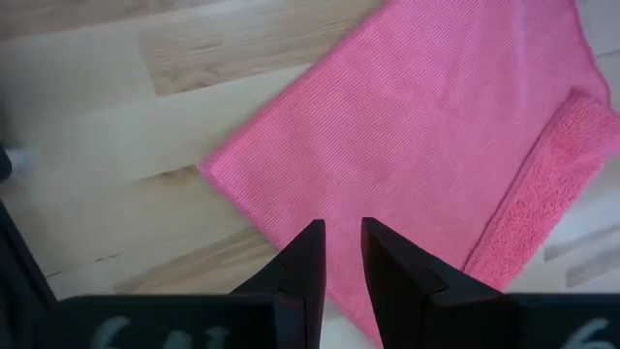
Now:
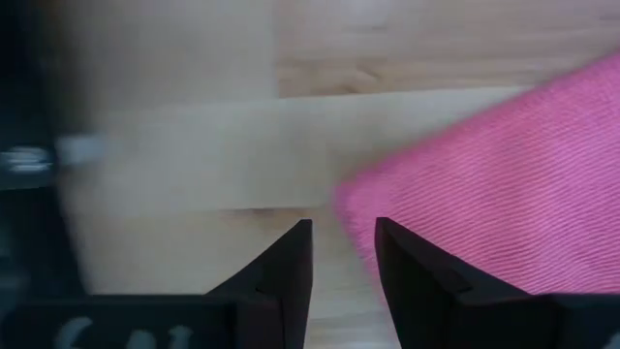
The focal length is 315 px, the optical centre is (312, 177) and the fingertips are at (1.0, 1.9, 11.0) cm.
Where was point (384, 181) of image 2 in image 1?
[231, 153]
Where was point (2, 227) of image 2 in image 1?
out of view
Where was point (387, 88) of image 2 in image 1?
[223, 80]
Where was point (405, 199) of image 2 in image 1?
[246, 164]
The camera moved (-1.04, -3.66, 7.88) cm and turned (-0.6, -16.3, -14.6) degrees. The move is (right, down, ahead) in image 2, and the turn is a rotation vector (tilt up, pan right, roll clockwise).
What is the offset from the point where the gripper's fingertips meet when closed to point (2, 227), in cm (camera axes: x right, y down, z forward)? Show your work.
Match in image 1: out of view, so can't triangulate
Estimated depth ~ 11.9 cm
Right of the camera ~ -11.9 cm
Down from the camera ~ 1.9 cm
Offset = (right, down, depth) - fingertips = (-11.9, 1.9, 11.9) - (1.0, 1.9, 11.0) = (-12.9, 0.0, 0.9) cm
If I closed now, would that point be between the fingertips? no
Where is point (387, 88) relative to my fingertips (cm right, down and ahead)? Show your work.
Match in image 1: (223, 80)
Lens distortion: small
With the camera's turn undone = (223, 80) rotated by (0.6, 16.3, 14.6) degrees = (341, 71)
Disparity in x = 341 - 387 = -46 px
Pixels from centre = 341 - 312 = 29 px
Depth = (focal length * move right - pixels from centre * move ahead) / disparity = (315 * (-1.04) - 29 * 7.88) / (-46) = (-327.6 - 228.52) / (-46) = -556.12 / (-46) = 12.1 cm
Right of the camera = (x - centre x) * depth / focal length = (387 - 312) * 12.1 / 315 = 2.9 cm
Down from the camera = (y - centre y) * depth / focal length = (88 - 177) * 12.1 / 315 = -3.4 cm
Offset = (right, down, depth) - fingertips = (2.9, -3.4, 12.1) - (1.0, 1.9, 11.0) = (1.9, -5.3, 1.1) cm
If I closed now, would that point be between the fingertips? no
